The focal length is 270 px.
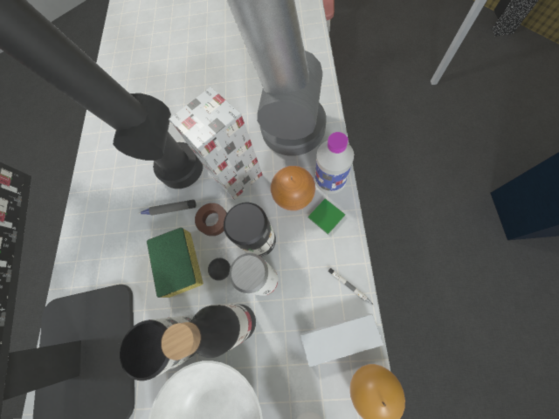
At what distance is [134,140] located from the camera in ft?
1.313

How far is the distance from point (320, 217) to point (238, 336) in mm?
249

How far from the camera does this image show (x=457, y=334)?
1.211 meters

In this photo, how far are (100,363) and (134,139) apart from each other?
37.9 centimetres

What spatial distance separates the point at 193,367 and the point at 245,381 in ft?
0.277

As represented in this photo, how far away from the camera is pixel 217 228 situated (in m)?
0.498

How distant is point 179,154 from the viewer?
1.645 feet

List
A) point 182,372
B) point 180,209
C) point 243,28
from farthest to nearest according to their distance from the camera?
point 180,209 > point 182,372 > point 243,28

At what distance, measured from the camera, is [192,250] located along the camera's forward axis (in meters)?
0.493

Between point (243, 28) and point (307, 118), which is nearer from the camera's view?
point (243, 28)

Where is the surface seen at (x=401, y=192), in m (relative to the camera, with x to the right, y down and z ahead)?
(0.667, -0.093, 1.456)

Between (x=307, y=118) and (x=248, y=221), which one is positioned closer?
(x=248, y=221)

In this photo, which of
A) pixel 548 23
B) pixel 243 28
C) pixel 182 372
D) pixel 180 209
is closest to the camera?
pixel 243 28

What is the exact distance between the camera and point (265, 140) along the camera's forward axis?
1.804 ft

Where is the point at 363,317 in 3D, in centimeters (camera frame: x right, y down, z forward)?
(13.2, 16.9, 41.6)

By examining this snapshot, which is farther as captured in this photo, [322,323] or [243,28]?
[322,323]

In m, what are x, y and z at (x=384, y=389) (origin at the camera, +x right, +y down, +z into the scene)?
(0.139, 0.238, 0.351)

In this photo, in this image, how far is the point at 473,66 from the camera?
1.678m

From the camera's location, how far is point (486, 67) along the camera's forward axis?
1.666 m

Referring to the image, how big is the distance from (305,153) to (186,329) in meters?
0.403

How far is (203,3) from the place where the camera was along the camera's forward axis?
0.740 m

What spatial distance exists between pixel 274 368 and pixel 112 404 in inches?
10.52

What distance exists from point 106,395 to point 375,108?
1.762m
